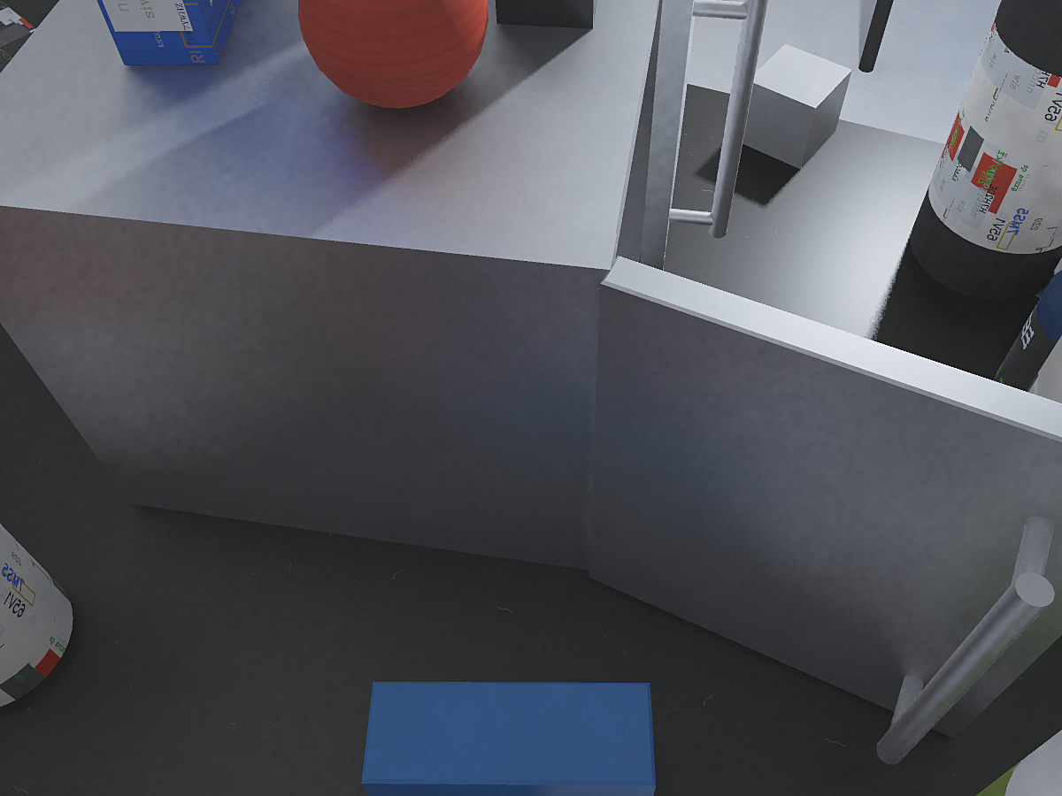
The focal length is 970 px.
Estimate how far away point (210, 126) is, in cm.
37.0
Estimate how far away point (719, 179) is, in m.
0.558
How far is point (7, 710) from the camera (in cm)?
46.3
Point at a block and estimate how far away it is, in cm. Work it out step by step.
Pixel: (510, 739)
Edge pixels: (366, 738), (652, 738)
Size in the image = 652 − 366 = 286 px
Actual size ≈ 11.4 cm
Distance from the camera = focal length × actual size ÷ size in the image = 970 × 11.4 ÷ 286 = 38.7 cm
